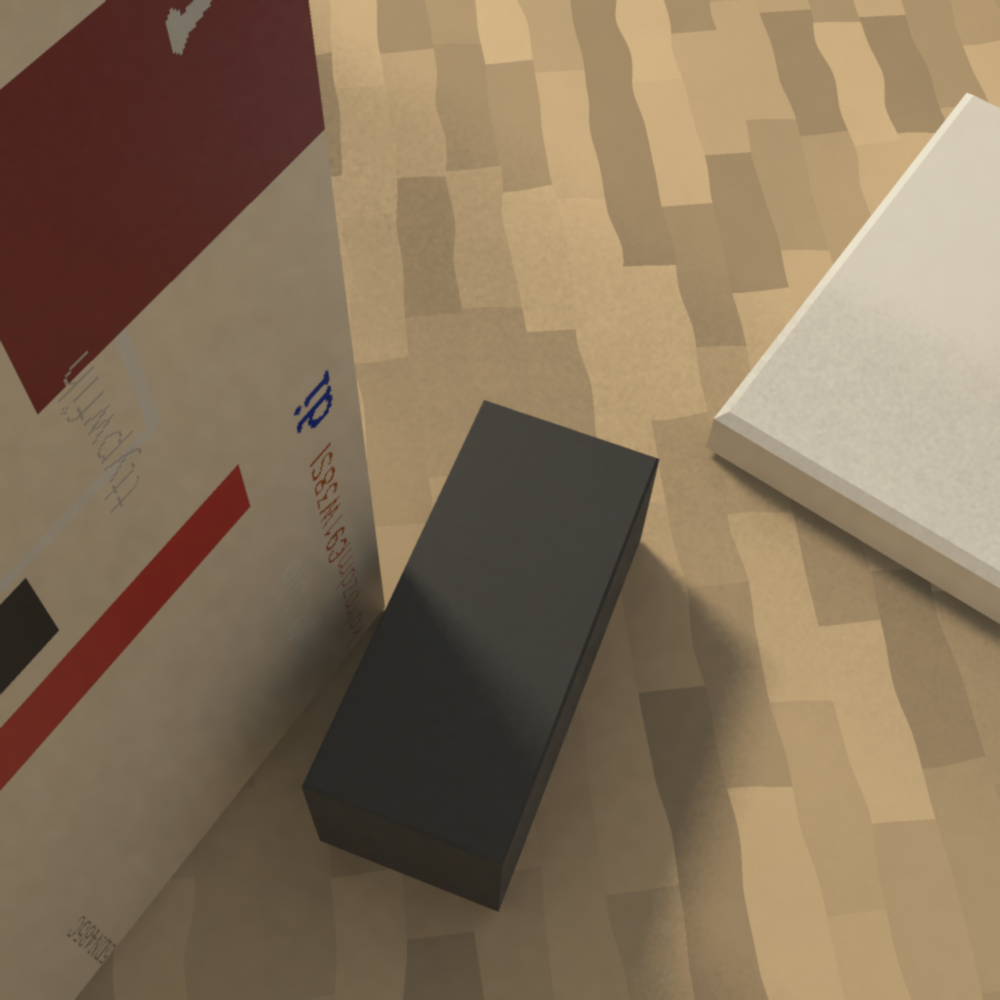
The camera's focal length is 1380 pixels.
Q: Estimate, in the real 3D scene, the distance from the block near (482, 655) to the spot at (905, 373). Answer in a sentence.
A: distance from the block near (482, 655) to the spot at (905, 373) is roughly 11.2 cm
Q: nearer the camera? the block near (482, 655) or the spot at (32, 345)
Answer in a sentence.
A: Weighing the block near (482, 655) against the spot at (32, 345) for camera distance, the nearer is the spot at (32, 345).
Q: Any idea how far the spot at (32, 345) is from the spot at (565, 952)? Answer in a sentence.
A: The Euclidean distance from the spot at (32, 345) to the spot at (565, 952) measures 15.3 cm.
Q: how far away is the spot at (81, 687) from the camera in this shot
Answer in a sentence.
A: Along the camera's viewing axis, the spot at (81, 687) is 17.6 cm out.
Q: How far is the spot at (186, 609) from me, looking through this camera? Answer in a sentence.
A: Relative to the camera, the spot at (186, 609) sits at a depth of 19.1 cm.
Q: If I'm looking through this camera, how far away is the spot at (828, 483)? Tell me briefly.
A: The depth of the spot at (828, 483) is 27.1 cm.
